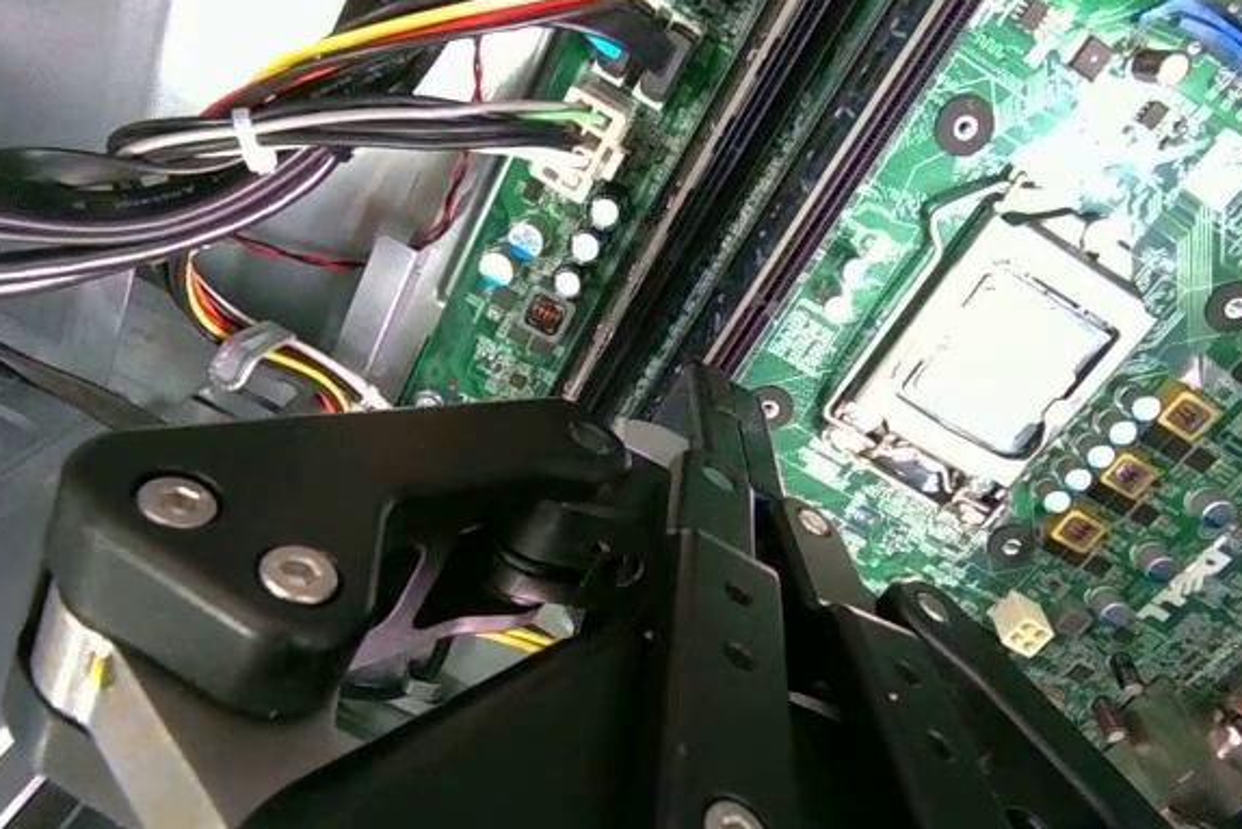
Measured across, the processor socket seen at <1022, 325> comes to 0.055 m.
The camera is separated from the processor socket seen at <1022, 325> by 0.191 m.
